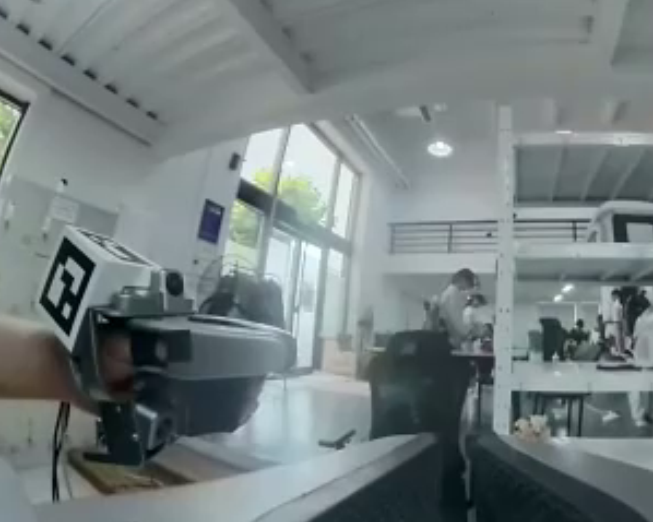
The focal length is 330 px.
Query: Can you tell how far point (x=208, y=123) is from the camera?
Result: 2.9 meters, roughly.
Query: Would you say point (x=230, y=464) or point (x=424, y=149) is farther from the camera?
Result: That's point (x=424, y=149).
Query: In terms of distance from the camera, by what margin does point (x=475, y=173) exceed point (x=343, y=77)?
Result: Point (x=475, y=173) is farther by 3.4 meters.
